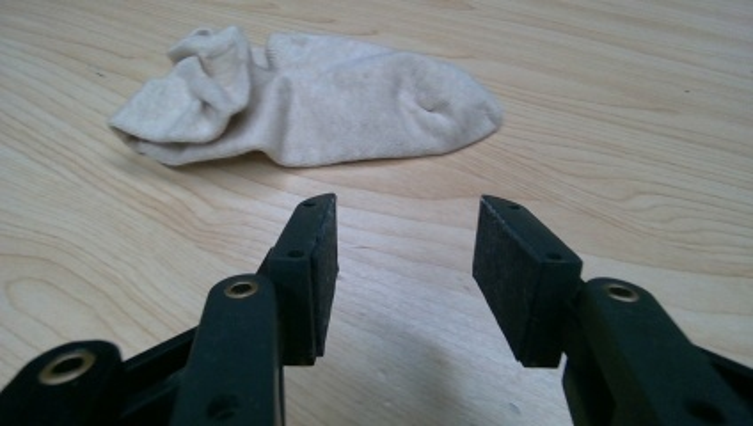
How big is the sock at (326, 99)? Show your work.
Actual span ≈ 17.0 cm
Opposite edges: (134, 96), (496, 102)
Apparent span = sqrt((496 - 134)^2 + (102 - 96)^2) = 362 px
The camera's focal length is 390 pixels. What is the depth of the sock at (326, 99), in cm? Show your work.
Distance from the camera = focal length * actual span / apparent span = 390 * 17.0 / 362 = 18.3 cm
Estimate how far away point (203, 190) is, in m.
0.17
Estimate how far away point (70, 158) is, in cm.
18.2
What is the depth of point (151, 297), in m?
0.14
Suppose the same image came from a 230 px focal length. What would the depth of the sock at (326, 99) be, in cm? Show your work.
Distance from the camera = focal length * actual span / apparent span = 230 * 17.0 / 362 = 10.8 cm
